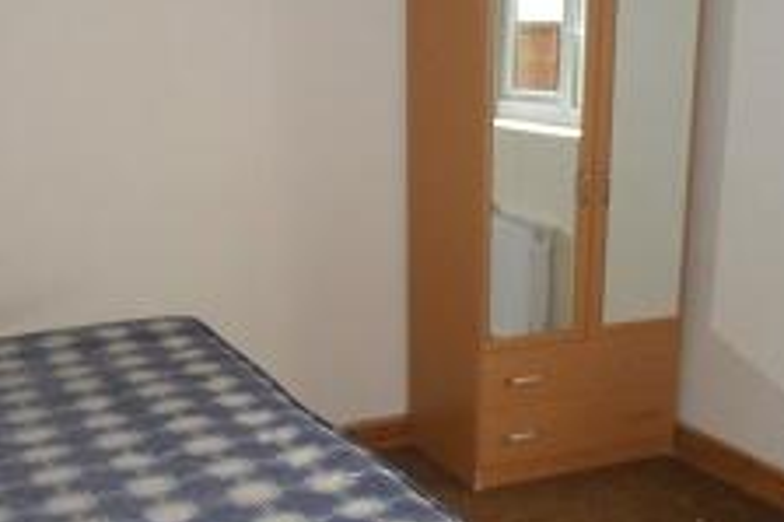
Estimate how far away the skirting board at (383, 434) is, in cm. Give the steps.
Endpoints: (347, 434), (410, 423)
True span ≈ 23.6 cm
Span in the image = √((410 - 347)² + (434 - 423)²) = 64 px
Focal length ≈ 1090 px
Depth = focal length · true span / span in the image = 1090 · 23.6 / 64 = 401.9 cm
